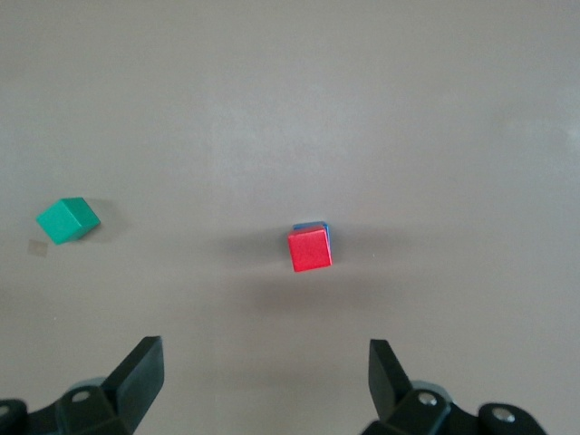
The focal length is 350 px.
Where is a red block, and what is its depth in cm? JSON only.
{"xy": [310, 249], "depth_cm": 44.4}
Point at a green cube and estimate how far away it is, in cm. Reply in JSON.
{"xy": [68, 220], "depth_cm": 49.0}
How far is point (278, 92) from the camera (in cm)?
52.0
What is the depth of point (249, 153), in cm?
53.0
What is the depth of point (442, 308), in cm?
55.7
